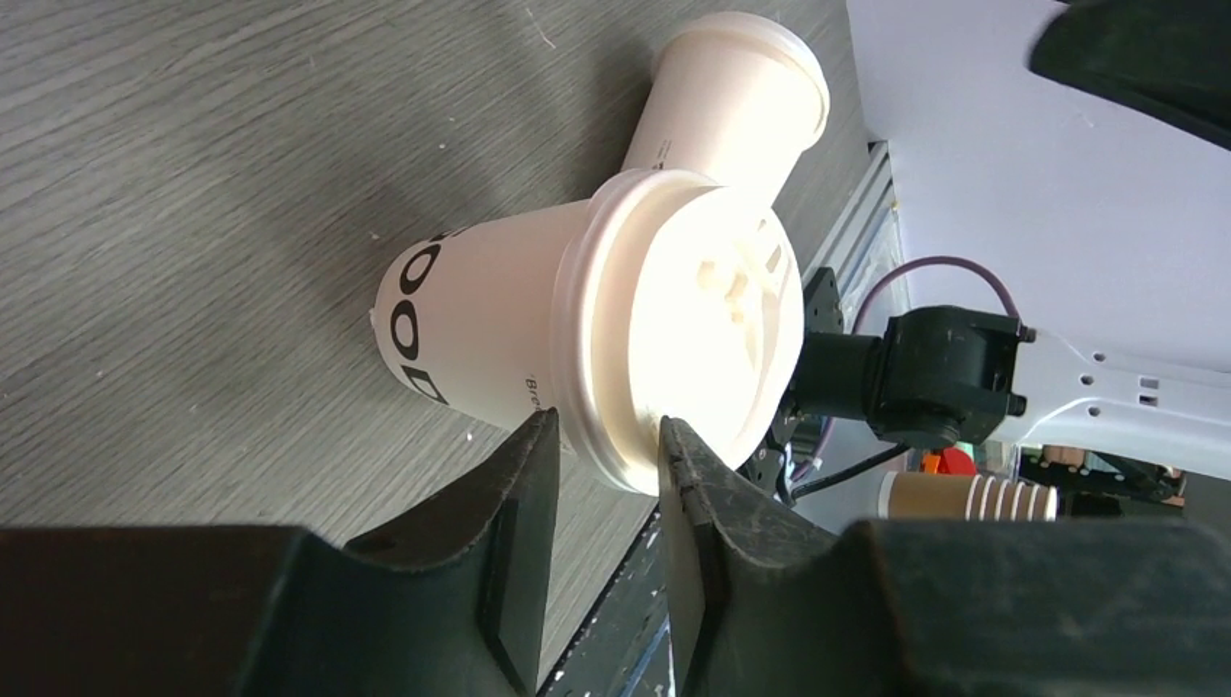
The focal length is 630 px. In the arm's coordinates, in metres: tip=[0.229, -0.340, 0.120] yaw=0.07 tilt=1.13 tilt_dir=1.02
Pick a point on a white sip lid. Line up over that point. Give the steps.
White sip lid: at (677, 320)
Spot straight below the gripper: (605, 427)
Gap right in the picture ~ 0.012 m
Gap up in the picture ~ 0.025 m
Picture right, in the arm's axes = (cos(yaw), sin(yaw)) = (cos(0.07), sin(0.07)) = (0.998, 0.070)
Picture up, in the arm's axes = (-sin(yaw), cos(yaw)) = (-0.070, 0.998)
Move = gap right * picture right + gap up * picture up = 0.012 * (0.998, 0.070) + 0.025 * (-0.070, 0.998) = (0.010, 0.026) m
Target = tip + move = (0.229, -0.340) + (0.010, 0.026) = (0.239, -0.314) m
Distance to move = sqrt(0.010**2 + 0.026**2) = 0.028 m
Lined up before the move (within 0.02 m)? 0.028 >= 0.02, so no
